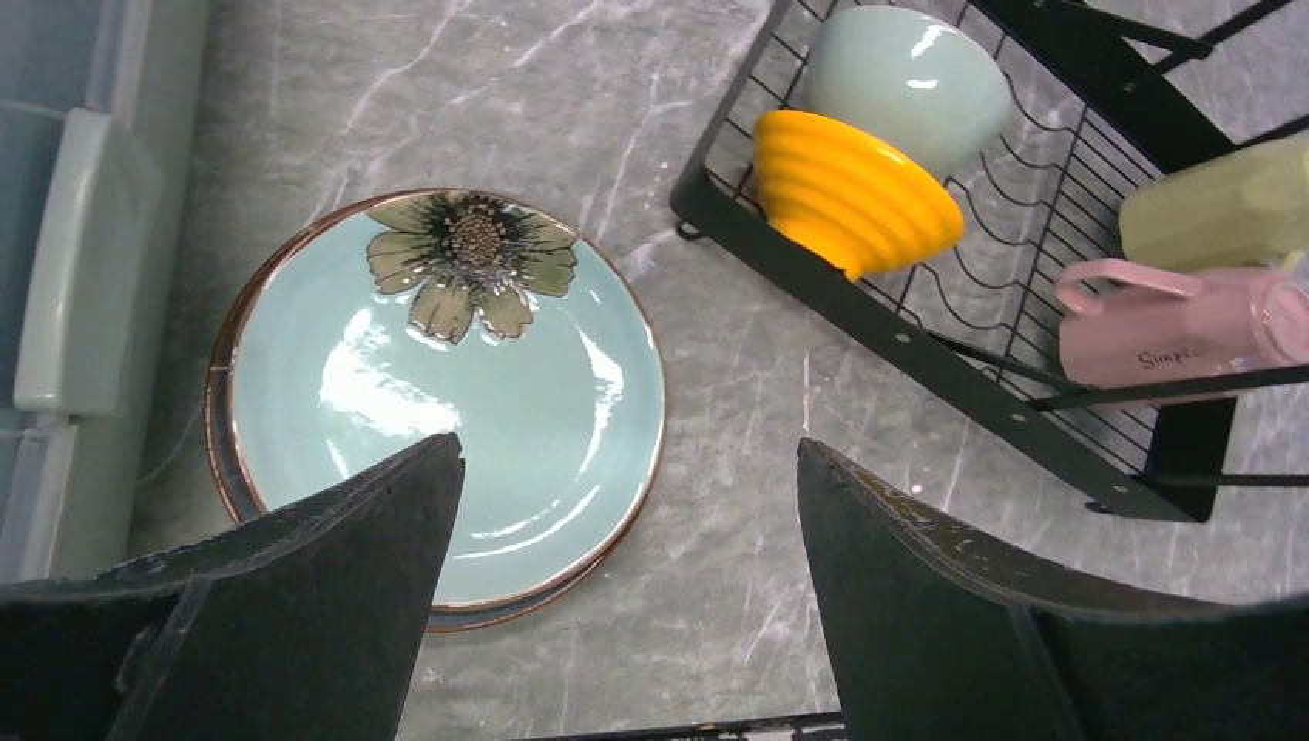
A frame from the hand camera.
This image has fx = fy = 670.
If the robot picked up the teal plate at <439, 317>, it would carry it to the orange-yellow bowl at <857, 204> by moving it to the right in the frame.
In this picture, the pink mug is positioned, with respect to the teal plate at <439, 317>, to the right.
Along the image's vertical axis, the orange-yellow bowl at <857, 204> is displaced from the pink mug in this direction: up.
The teal plate at <439, 317> is the target; the vertical direction the orange-yellow bowl at <857, 204> needs to travel in the image is down.
